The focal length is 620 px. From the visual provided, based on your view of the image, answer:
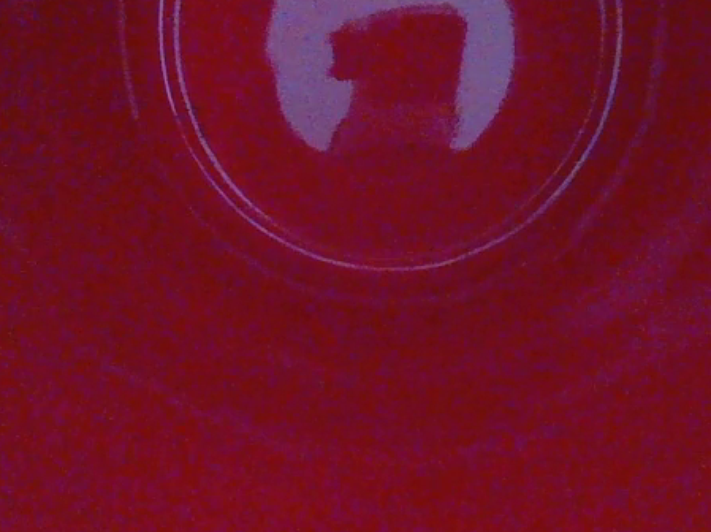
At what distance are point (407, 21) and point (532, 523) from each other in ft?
0.267

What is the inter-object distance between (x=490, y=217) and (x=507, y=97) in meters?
0.020

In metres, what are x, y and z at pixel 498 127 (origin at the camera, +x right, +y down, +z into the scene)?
(0.024, -0.023, 0.105)

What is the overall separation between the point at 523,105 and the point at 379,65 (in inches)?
1.01

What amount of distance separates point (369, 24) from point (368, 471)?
0.245ft

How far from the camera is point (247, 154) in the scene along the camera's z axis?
0.112m

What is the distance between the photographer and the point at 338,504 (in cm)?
6.4

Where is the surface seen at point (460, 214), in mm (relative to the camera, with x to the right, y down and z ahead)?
(18, -9, 106)

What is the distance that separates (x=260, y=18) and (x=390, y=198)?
1.51 inches

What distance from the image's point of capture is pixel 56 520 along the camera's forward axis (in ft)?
0.180

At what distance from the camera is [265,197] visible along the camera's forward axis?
0.112 m

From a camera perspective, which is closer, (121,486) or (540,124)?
(121,486)

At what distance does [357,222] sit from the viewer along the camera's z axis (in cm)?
11.0

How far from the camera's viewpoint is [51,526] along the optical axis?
5.4cm

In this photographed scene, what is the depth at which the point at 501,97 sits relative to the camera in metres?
0.104

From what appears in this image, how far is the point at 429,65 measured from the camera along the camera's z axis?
0.106m

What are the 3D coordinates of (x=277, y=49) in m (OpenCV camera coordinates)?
(-0.013, -0.038, 0.110)

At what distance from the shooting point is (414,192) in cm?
10.8

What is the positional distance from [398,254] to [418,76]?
3.1cm
